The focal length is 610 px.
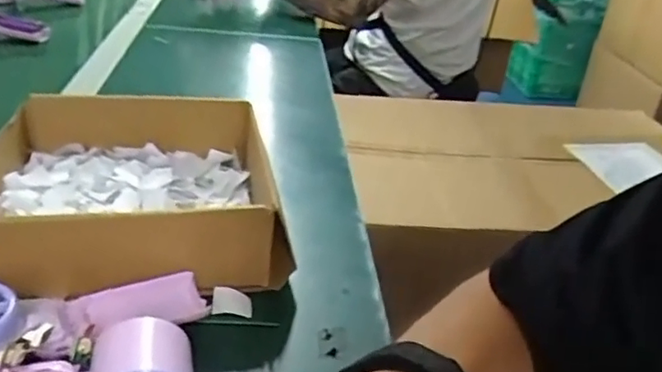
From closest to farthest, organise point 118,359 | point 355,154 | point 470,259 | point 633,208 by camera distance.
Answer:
1. point 633,208
2. point 118,359
3. point 470,259
4. point 355,154

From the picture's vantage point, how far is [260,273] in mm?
449

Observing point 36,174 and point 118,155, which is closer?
point 36,174

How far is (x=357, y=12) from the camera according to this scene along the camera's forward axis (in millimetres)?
1100

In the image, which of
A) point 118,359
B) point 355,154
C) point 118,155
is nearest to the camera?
point 118,359

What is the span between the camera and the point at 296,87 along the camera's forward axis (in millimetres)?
799

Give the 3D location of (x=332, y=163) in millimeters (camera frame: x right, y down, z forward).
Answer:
(1, -24, 650)

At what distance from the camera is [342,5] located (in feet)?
3.591

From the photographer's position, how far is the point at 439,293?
24.91 inches

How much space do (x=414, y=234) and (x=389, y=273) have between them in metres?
0.068

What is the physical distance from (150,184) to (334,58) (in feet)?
3.385

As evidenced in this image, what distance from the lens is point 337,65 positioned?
1.500m

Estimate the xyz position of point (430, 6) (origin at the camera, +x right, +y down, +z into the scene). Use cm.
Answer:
(19.8, -35.5, 121.2)

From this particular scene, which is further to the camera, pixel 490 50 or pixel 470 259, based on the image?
pixel 490 50

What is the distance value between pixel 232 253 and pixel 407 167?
474 millimetres

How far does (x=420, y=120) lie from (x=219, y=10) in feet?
2.039

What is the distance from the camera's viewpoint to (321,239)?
1.733 ft

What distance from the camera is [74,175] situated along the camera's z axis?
513 millimetres

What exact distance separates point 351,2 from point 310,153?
0.514 meters

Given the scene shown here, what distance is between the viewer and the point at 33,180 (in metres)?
0.496

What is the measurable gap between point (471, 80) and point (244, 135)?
901mm

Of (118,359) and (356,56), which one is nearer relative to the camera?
(118,359)

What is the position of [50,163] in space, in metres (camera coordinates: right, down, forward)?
(-0.244, -0.020, 0.531)
